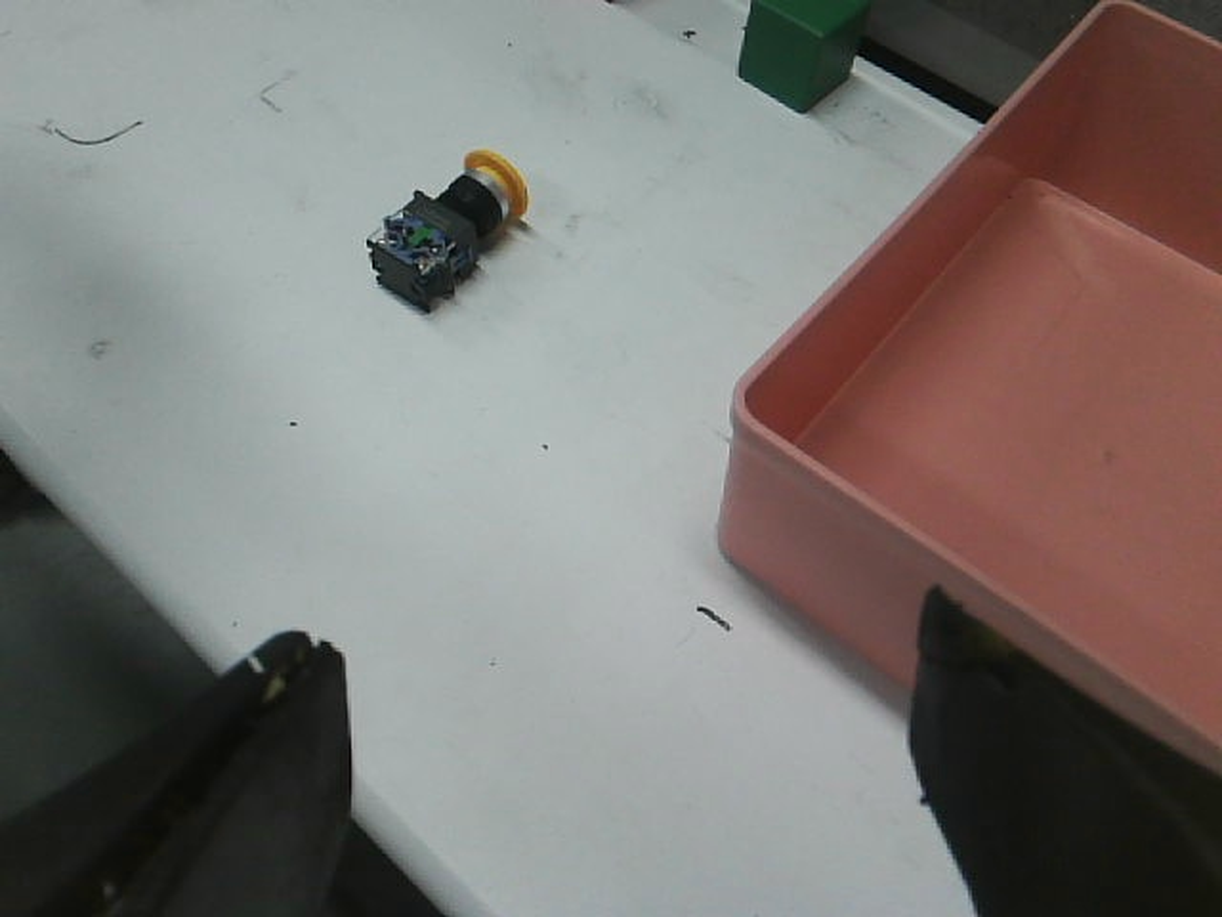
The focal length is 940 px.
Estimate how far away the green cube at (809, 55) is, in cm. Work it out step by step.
Real span: about 6.2 cm
Edges: (741, 55), (854, 55)
Span in pixels = 854 - 741 = 113 px
Distance from the camera = focal length * real span / span in pixels = 940 * 6.2 / 113 = 51.6 cm
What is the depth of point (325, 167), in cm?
48.5
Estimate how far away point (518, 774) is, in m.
0.331
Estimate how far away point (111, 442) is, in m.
0.389
